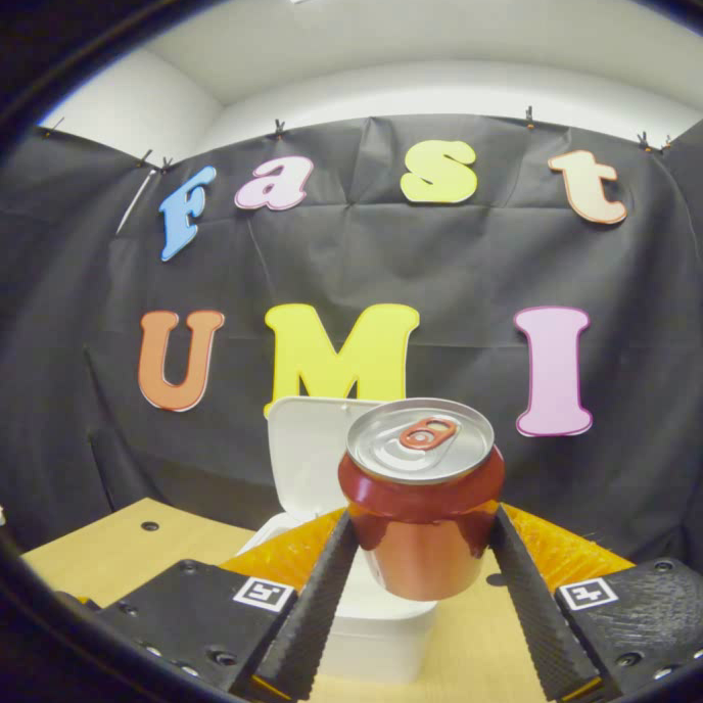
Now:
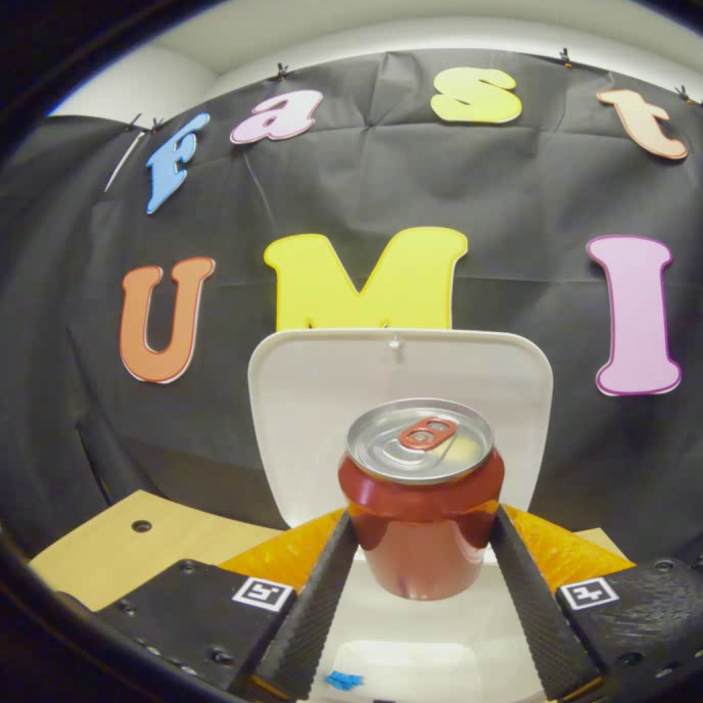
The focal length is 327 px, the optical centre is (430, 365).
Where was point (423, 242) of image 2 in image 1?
[385, 317]
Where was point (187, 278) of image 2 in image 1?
[200, 327]
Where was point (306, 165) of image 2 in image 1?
[298, 239]
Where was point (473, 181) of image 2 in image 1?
[429, 261]
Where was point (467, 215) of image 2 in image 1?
[422, 292]
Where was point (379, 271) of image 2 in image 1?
[352, 338]
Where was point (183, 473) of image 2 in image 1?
[190, 485]
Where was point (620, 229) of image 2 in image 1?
[547, 299]
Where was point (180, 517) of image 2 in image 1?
[185, 521]
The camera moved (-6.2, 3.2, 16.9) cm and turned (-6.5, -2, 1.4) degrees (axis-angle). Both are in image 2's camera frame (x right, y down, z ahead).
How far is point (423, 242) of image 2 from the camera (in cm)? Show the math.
Match in image 1: (385, 317)
Lens distortion: too large to triangulate
Depth ~ 49.4 cm
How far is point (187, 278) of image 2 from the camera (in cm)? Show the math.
Match in image 1: (200, 327)
Lens distortion: too large to triangulate
Depth ~ 50.2 cm
